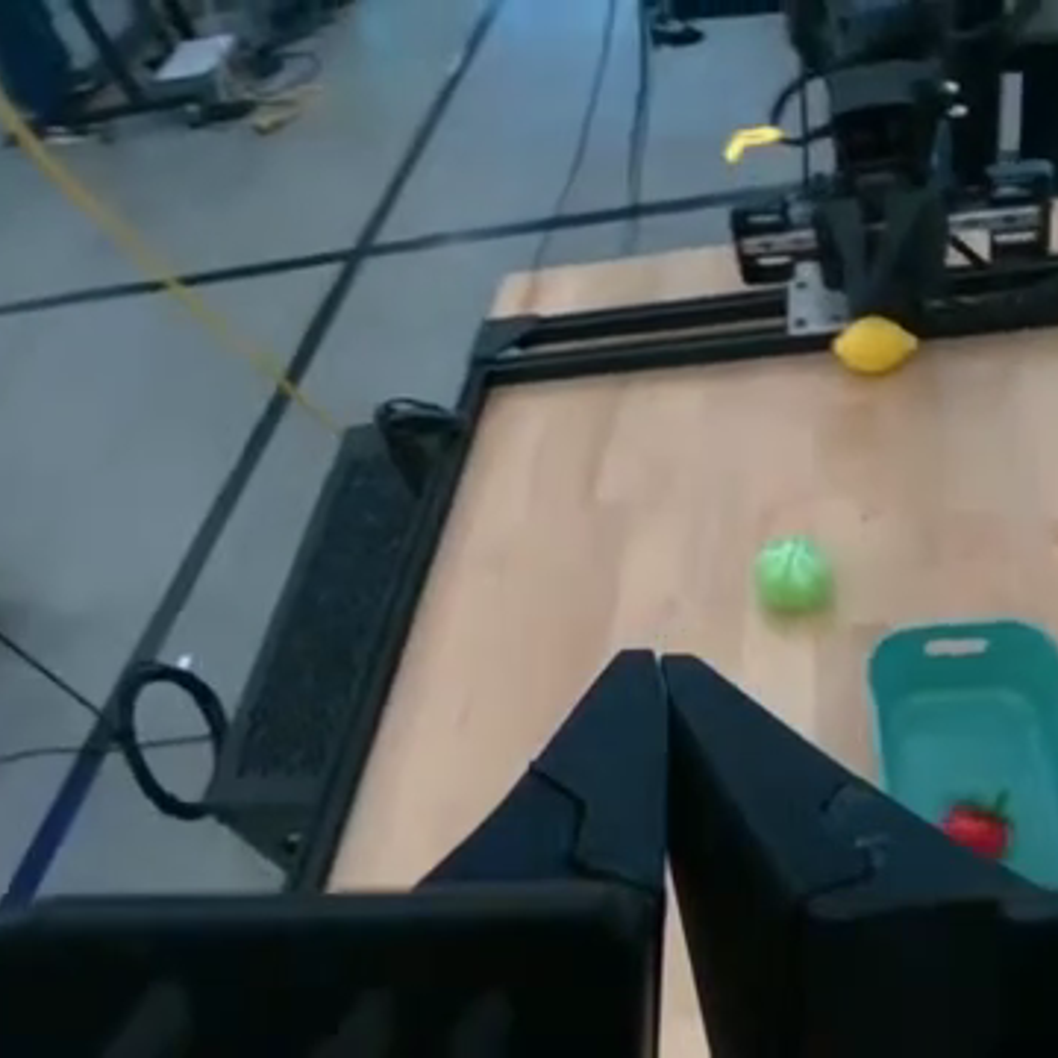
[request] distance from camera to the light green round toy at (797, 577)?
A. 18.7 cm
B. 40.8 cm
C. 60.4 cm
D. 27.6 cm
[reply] C
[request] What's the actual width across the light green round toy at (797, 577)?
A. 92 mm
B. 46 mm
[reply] B
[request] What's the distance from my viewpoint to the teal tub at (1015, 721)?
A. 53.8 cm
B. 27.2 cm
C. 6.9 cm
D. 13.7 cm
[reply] A
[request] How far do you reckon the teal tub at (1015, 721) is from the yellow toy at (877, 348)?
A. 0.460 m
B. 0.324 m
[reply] B
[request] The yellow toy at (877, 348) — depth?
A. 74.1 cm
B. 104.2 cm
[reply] A
